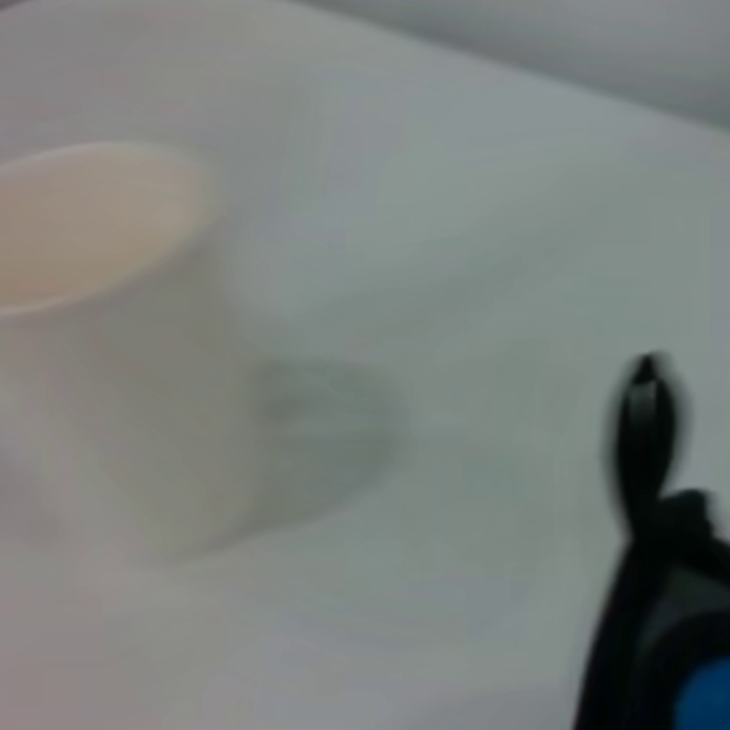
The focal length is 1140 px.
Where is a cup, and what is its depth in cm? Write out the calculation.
Position in the image: (59, 272)
Opposite edges: (36, 155), (114, 542)
Size in pixels = √((114 - 36)² + (542 - 155)²) = 395 px
Physical size ≈ 10.6 cm
Depth = focal length · physical size / size in pixels = 1140 · 10.6 / 395 = 30.6 cm
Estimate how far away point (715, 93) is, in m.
0.50
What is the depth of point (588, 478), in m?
0.33
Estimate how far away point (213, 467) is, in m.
0.31
